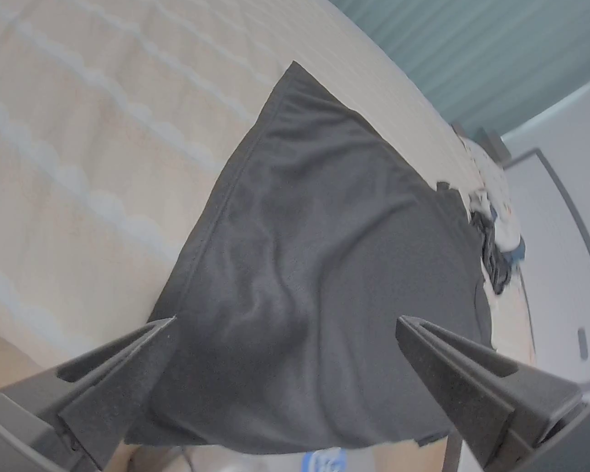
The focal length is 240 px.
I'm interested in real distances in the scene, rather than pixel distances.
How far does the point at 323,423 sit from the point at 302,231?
155mm

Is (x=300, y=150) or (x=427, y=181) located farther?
(x=427, y=181)

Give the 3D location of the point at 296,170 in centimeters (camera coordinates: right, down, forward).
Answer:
(0.2, -6.3, 22.3)

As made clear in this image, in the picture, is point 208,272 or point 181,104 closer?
point 208,272

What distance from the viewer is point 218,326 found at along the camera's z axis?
0.139m

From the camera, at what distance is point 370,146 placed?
34.1 centimetres

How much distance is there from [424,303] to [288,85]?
341mm

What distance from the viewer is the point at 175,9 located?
0.198 metres

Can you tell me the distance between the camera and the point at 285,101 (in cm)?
24.9

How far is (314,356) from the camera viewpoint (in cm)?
17.4

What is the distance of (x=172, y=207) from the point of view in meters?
0.145

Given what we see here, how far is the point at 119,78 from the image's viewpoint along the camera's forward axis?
139 millimetres

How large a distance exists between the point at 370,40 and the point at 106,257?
4.265ft

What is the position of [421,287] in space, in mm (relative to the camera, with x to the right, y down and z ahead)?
(175, 74, 308)

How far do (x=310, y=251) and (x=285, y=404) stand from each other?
4.65 inches

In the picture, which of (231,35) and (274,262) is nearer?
(274,262)

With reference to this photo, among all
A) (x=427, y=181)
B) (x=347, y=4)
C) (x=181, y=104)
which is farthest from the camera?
(x=347, y=4)

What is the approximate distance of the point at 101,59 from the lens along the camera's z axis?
0.426ft

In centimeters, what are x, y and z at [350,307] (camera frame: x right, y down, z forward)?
(5.1, 6.6, 21.3)

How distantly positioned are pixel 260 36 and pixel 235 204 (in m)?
0.302

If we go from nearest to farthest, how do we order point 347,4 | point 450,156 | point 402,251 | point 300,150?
point 300,150, point 402,251, point 450,156, point 347,4

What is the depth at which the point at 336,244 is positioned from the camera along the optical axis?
0.738ft

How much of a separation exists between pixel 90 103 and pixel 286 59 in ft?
0.935
